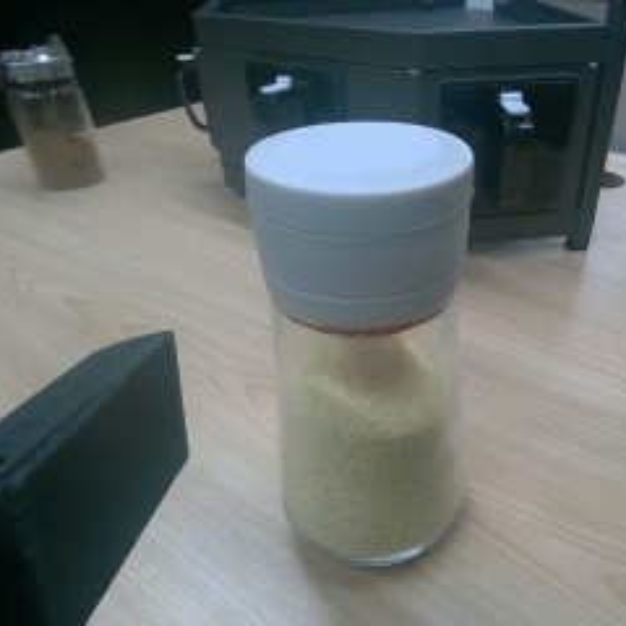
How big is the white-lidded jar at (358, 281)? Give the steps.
True span ≈ 16.7 cm
Opposite edges: (358, 123), (358, 562)
Apparent span = 562 − 123 = 439 px
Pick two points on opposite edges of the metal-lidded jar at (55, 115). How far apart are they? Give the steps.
True span ≈ 7.1 cm
Opposite edges: (16, 128), (85, 106)
Apparent span = √((85 − 16)² + (128 − 106)²) = 72 px
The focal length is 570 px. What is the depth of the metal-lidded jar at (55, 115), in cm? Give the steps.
Distance from the camera = focal length × true span ÷ apparent span = 570 × 7.1 ÷ 72 = 56.2 cm
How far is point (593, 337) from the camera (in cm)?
36.9
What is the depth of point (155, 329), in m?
0.38
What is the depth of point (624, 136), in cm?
180.4
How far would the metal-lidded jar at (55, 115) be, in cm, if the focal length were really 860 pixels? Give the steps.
Distance from the camera = focal length × true span ÷ apparent span = 860 × 7.1 ÷ 72 = 84.8 cm
